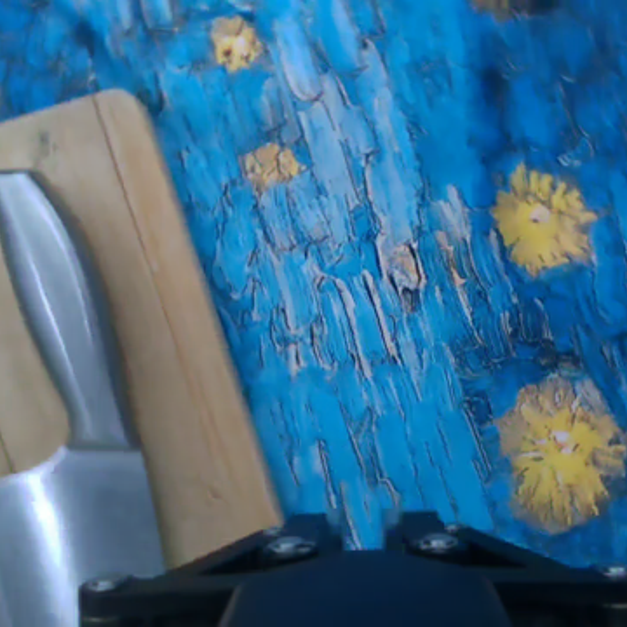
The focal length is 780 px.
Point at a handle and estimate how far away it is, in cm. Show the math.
Pixel: (47, 258)
Edges: (18, 171), (110, 447)
Size in the image = √((110 - 18)² + (447 - 171)²) = 291 px
Actual size ≈ 11.4 cm
Distance = focal length · actual size / size in the image = 780 · 11.4 / 291 = 30.6 cm
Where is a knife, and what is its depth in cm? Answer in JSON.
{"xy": [58, 521], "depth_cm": 30.9}
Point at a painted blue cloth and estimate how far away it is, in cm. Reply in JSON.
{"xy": [457, 164], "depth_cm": 34.3}
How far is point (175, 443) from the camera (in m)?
0.33
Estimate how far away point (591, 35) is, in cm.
34.1
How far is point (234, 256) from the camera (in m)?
0.34
